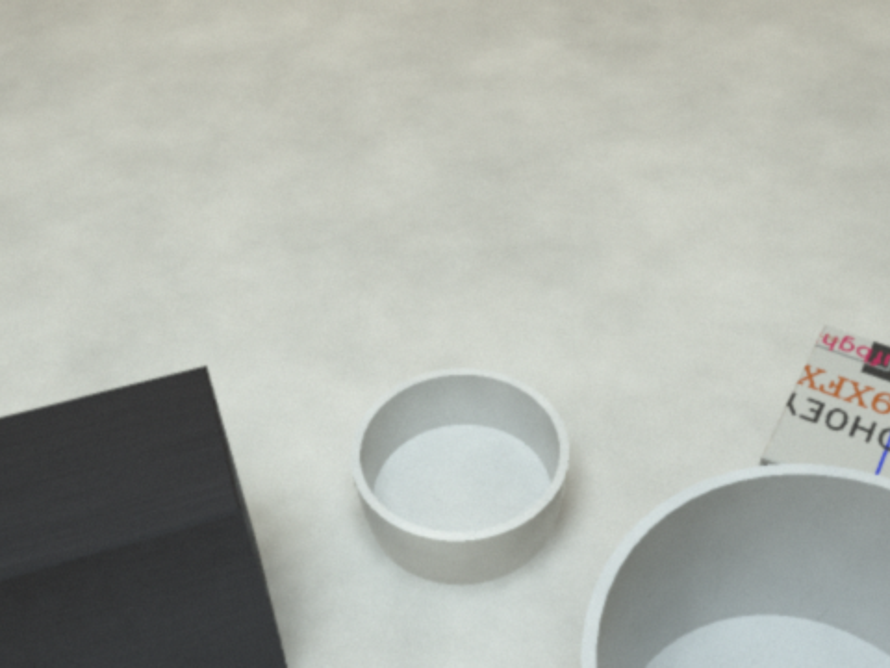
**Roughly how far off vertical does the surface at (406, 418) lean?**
6°

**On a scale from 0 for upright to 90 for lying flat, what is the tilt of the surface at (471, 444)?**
90°

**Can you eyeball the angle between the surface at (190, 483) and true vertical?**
90°

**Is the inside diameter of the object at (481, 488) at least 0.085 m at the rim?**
no

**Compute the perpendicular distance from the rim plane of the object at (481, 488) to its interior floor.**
0.021 m

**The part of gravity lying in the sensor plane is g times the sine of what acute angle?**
44°

